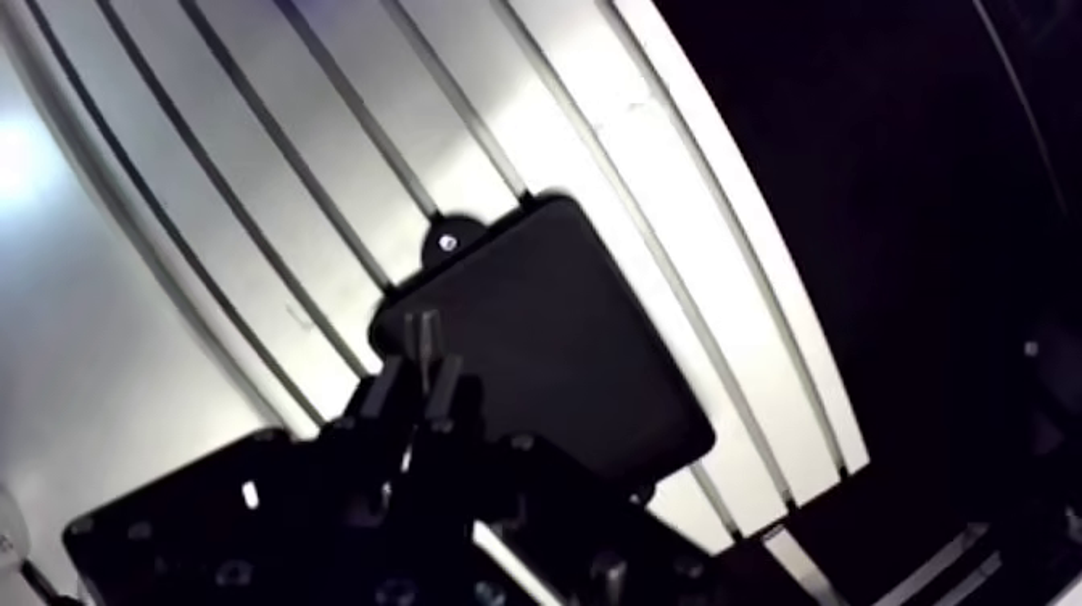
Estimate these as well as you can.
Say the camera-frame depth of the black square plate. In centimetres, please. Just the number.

38.4

